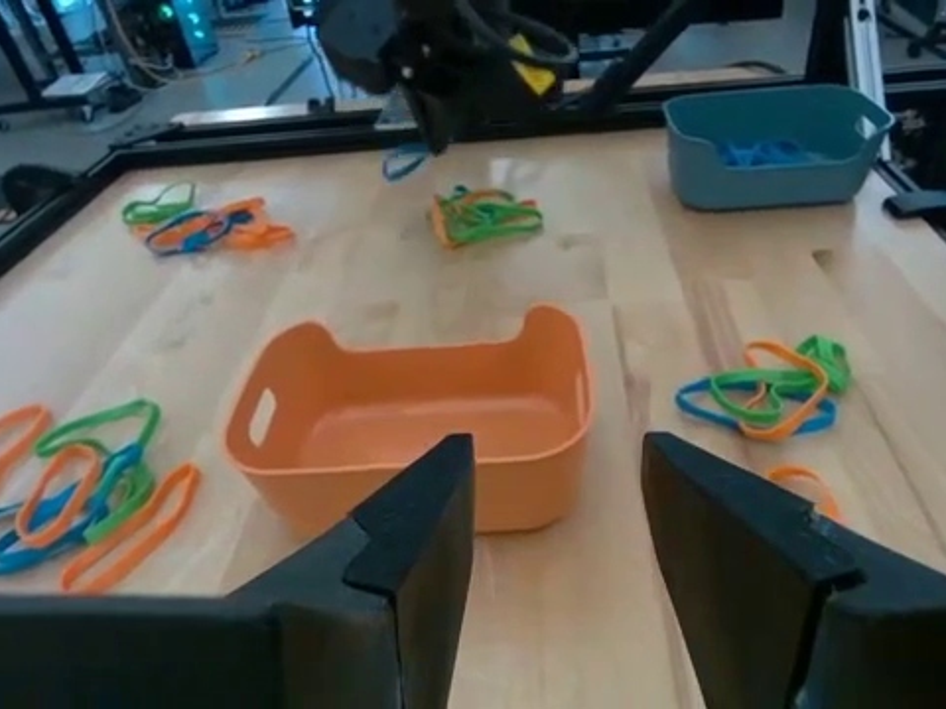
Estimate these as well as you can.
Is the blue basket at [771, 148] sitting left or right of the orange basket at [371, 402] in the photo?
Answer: right
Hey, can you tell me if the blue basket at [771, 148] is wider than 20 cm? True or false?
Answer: false
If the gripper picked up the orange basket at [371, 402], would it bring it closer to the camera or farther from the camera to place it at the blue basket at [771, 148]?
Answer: farther
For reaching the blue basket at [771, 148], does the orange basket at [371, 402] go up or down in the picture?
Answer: up
